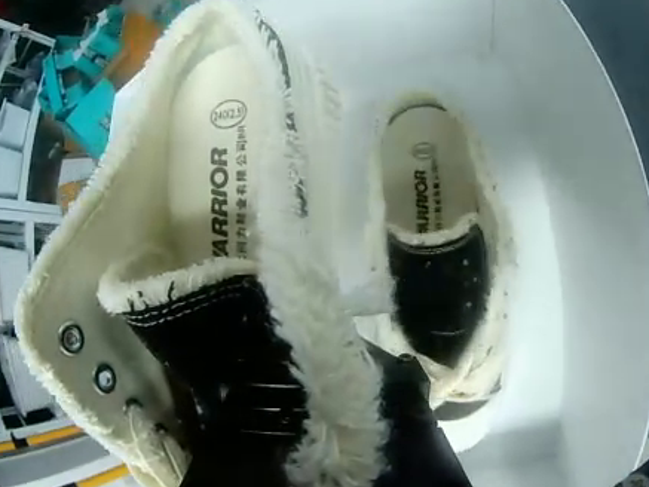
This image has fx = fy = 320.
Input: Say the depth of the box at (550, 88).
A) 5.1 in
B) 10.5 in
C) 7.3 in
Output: C)
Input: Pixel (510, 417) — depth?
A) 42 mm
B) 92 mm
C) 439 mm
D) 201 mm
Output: D)
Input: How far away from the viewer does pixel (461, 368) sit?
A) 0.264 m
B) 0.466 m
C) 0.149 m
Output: C)
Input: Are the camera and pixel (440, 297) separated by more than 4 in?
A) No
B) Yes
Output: B)
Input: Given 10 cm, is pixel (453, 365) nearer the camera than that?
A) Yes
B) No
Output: B)
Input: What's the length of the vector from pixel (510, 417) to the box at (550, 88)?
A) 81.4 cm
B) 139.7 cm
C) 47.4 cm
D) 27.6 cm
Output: D)
